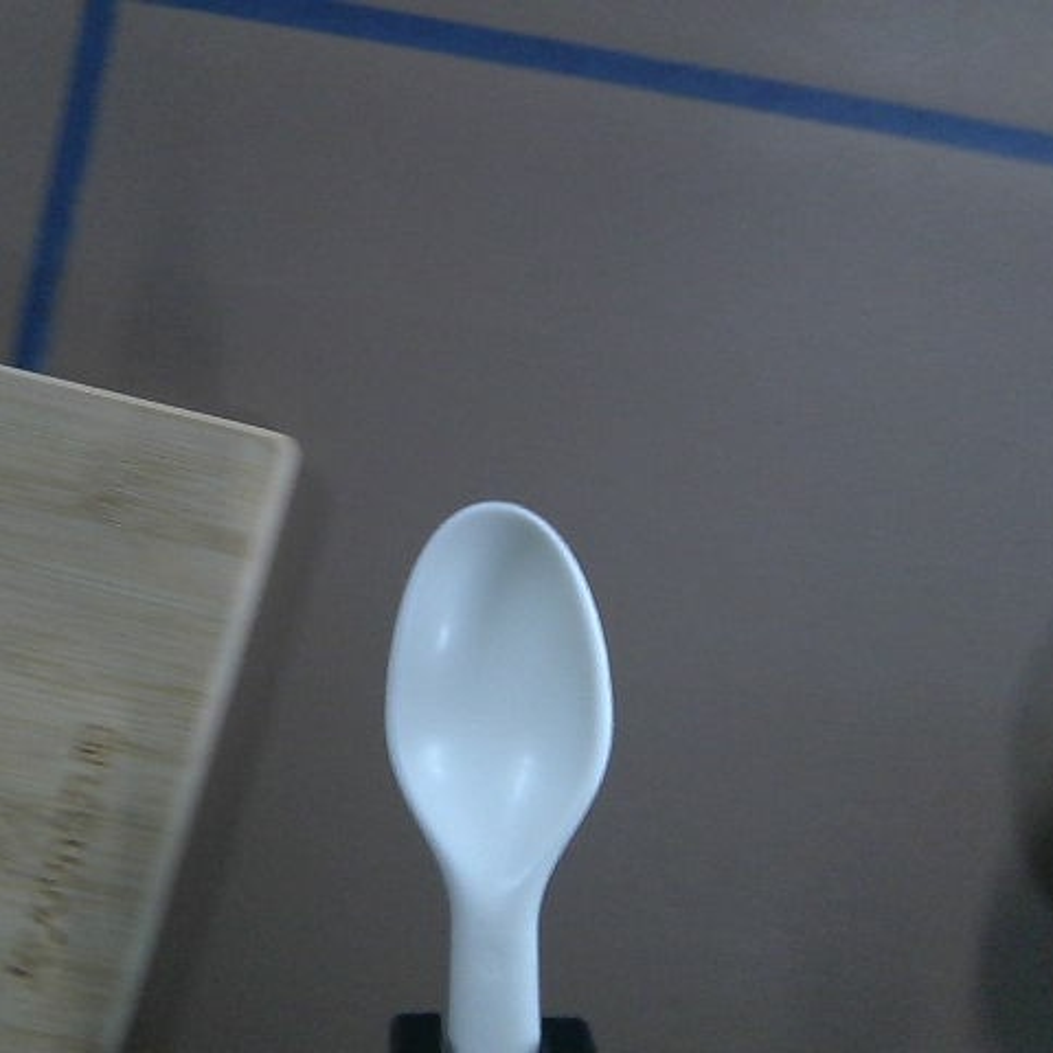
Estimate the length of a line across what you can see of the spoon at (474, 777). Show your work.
Real span ≈ 3.3 cm
Opposite edges: (398, 777), (599, 777)
Apparent span = 599 - 398 = 201 px
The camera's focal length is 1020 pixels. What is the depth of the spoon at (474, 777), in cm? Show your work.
Distance from the camera = focal length × real span / apparent span = 1020 × 3.3 / 201 = 16.7 cm
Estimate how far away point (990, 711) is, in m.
0.305
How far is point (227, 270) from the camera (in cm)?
29.0
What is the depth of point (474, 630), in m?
0.178
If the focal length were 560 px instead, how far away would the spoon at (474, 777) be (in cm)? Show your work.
Distance from the camera = focal length × real span / apparent span = 560 × 3.3 / 201 = 9.2 cm
